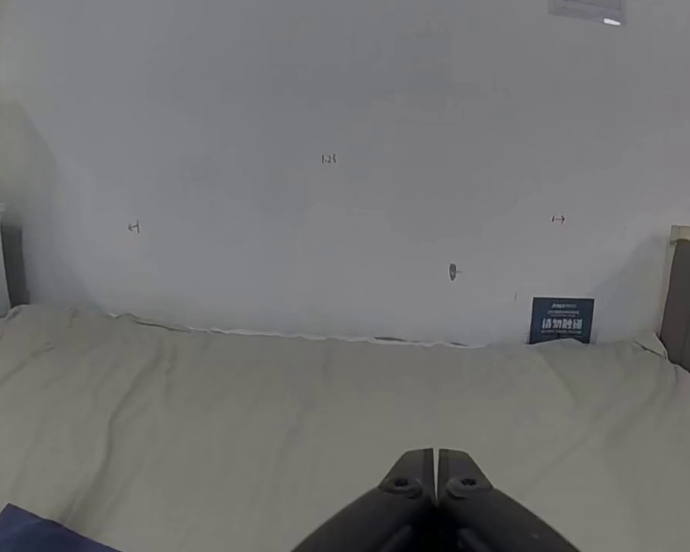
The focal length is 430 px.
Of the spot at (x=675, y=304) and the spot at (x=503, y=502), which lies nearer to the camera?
The spot at (x=503, y=502)

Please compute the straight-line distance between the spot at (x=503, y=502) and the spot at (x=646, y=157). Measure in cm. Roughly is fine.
~120 cm

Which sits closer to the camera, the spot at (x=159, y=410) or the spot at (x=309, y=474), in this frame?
The spot at (x=309, y=474)

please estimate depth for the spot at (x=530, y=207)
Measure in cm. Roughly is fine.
~103 cm

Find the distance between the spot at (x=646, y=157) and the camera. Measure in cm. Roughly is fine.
~93 cm

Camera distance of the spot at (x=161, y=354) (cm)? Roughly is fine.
~98 cm

